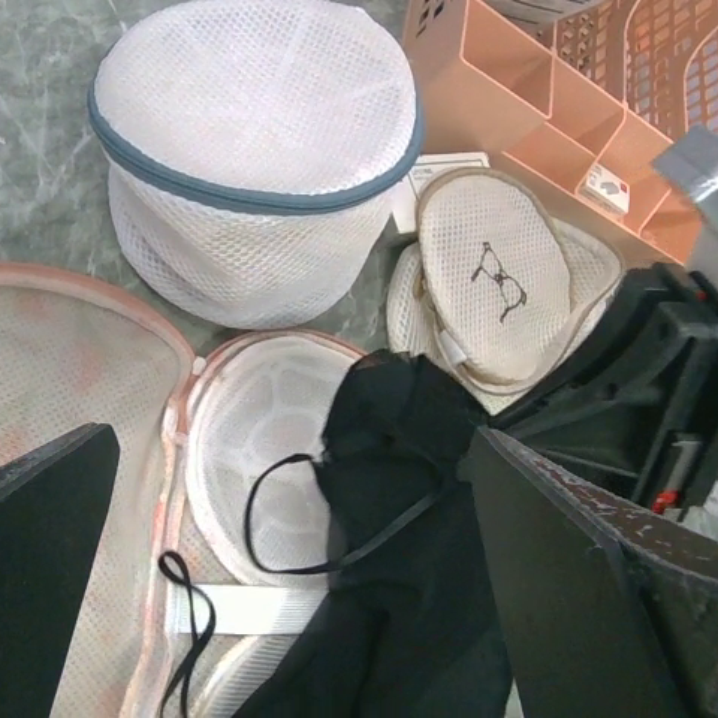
The laundry bag at pixel (259,126) is located 209 millimetres from the end effector's fingertips.
